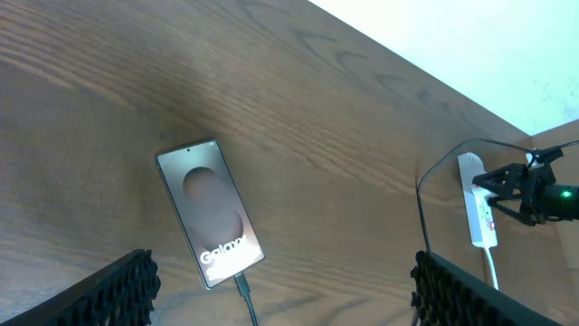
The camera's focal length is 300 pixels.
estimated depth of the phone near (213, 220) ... 34.1 cm
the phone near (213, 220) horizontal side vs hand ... left
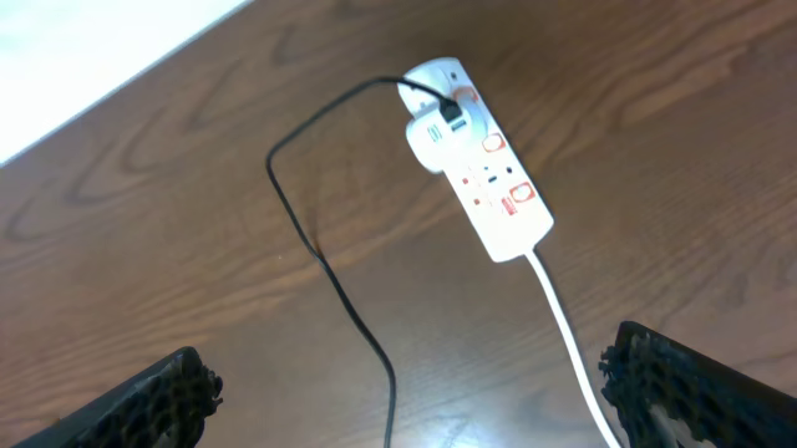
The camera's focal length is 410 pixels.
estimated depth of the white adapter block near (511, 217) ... 36.3 cm
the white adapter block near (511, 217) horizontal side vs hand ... right
